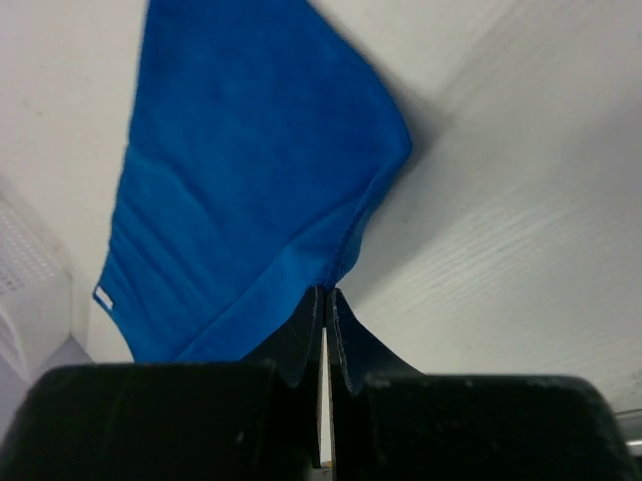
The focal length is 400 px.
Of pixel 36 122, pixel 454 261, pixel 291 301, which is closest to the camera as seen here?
pixel 454 261

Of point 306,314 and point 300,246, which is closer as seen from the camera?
point 306,314

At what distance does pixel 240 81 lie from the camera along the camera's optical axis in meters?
0.239

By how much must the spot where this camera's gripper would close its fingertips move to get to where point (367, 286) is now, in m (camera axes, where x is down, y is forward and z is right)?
(0.008, 0.110, 0.027)

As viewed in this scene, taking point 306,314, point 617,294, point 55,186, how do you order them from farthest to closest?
point 55,186
point 617,294
point 306,314

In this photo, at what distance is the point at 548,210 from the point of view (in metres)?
0.174

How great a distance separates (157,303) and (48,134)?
0.731 ft

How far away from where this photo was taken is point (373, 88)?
0.191m

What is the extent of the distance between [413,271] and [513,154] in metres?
0.087

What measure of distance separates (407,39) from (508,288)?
0.131m

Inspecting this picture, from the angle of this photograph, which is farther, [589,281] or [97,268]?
[97,268]

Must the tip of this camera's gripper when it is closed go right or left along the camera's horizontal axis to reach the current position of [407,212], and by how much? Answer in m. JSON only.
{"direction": "right", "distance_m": 0.044}

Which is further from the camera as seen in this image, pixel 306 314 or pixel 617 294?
pixel 617 294

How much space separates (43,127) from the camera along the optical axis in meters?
0.433

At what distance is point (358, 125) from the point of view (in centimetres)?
20.4

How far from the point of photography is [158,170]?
33.5 cm

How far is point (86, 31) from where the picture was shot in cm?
30.6

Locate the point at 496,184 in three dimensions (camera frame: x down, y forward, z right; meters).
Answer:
(-0.029, 0.182, 0.077)

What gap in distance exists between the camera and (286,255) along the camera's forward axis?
0.915 feet

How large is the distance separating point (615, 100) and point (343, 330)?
134 mm

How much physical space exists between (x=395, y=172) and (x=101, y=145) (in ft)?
1.028

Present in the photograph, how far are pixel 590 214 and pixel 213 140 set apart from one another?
0.231 meters

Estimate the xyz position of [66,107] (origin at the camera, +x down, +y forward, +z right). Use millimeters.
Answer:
(-136, 382, -257)

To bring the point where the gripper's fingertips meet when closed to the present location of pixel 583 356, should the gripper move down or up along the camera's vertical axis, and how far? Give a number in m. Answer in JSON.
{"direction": "down", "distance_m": 0.037}

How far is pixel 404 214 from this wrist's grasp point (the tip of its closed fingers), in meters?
0.089

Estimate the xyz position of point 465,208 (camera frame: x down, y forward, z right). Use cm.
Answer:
(-1.9, 19.6, 6.8)

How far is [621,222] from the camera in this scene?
16.0cm
